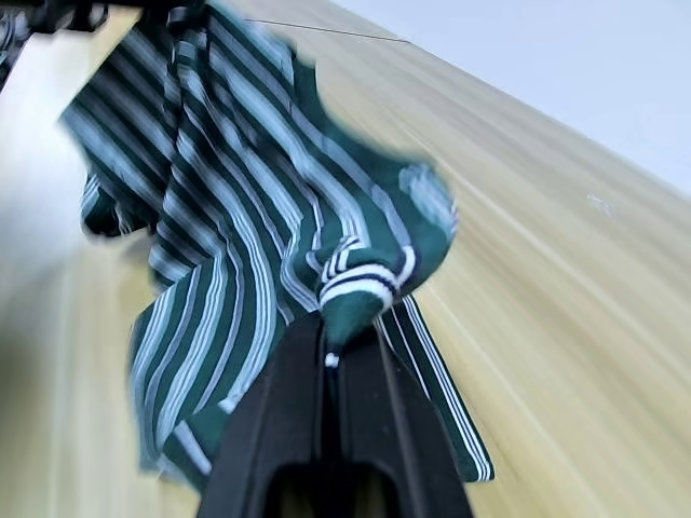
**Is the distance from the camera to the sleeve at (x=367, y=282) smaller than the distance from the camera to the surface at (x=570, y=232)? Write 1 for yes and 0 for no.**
1

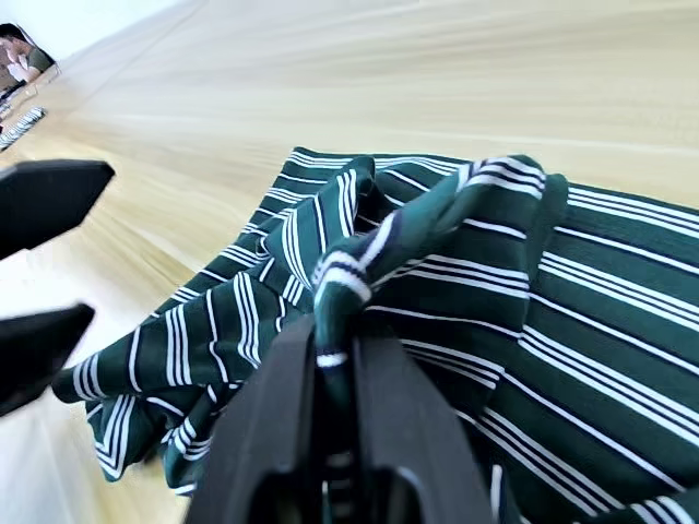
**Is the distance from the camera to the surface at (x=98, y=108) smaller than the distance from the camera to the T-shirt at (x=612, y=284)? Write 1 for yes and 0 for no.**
0

